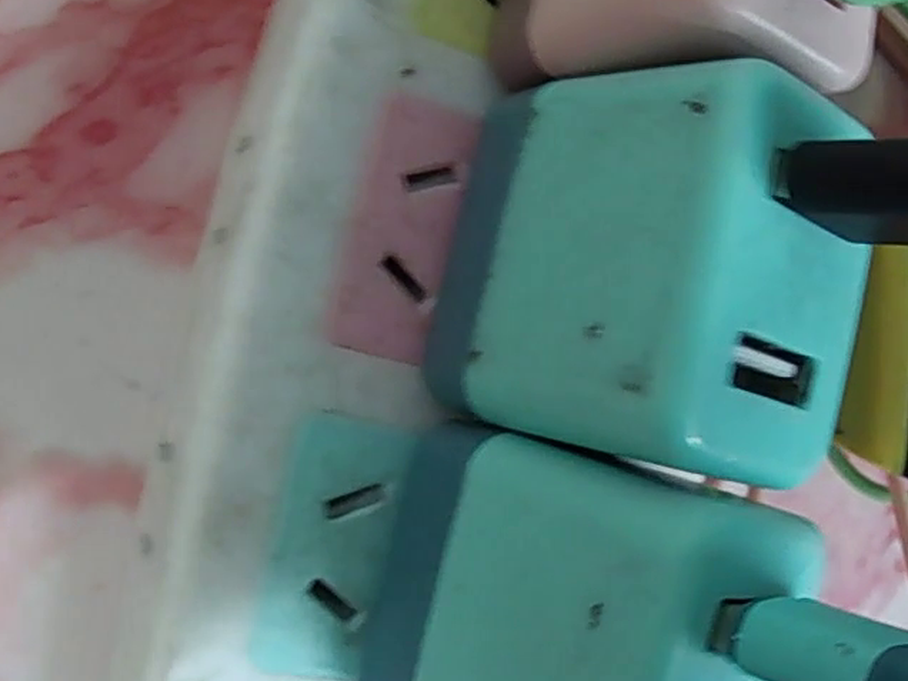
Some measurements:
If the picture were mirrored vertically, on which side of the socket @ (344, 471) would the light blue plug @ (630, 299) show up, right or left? Right
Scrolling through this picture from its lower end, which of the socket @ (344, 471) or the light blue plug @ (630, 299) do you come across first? The socket
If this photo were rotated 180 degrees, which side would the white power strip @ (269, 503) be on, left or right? Right
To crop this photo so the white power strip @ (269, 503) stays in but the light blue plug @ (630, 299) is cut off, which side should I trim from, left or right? Right
